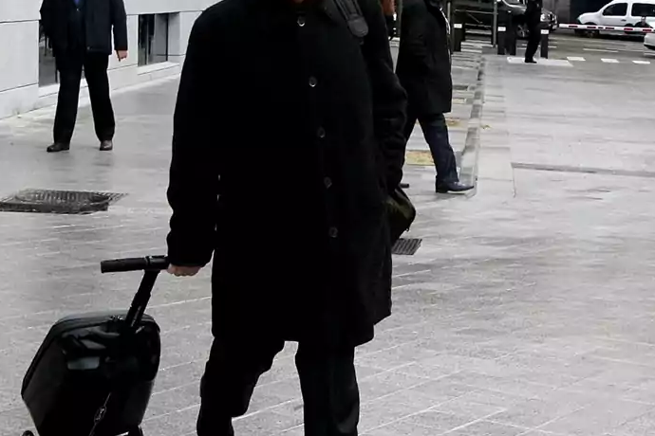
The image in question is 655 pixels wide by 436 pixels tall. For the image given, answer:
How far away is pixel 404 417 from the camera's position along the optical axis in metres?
6.03

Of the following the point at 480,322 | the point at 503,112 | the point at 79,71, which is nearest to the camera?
the point at 480,322

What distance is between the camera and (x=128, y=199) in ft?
38.3

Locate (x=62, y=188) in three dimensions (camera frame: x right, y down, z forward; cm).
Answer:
(-195, -22, 1211)

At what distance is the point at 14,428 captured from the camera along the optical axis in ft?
18.7

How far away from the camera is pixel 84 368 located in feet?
16.5

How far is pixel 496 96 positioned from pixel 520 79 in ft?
21.2

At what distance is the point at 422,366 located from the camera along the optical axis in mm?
6881

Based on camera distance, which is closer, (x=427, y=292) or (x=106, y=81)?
(x=427, y=292)

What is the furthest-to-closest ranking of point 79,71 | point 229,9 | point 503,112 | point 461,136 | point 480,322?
point 503,112 → point 461,136 → point 79,71 → point 480,322 → point 229,9

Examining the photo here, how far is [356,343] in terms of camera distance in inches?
183

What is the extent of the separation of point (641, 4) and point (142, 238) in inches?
2140

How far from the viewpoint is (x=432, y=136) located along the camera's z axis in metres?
12.6

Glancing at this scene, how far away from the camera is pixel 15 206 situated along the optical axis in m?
11.1

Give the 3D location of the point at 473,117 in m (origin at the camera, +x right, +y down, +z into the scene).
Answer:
(1.91, -1.32, 21.38)

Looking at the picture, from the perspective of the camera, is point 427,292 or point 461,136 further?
point 461,136

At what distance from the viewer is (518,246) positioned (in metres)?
10.5

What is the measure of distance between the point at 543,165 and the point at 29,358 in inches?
390

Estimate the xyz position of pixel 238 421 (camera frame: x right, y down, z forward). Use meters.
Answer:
(-0.32, 0.73, 5.90)

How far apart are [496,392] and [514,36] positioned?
39828 mm

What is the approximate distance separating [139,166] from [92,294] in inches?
222

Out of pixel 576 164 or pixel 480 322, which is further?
pixel 576 164

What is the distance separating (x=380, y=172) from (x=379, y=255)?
0.80ft
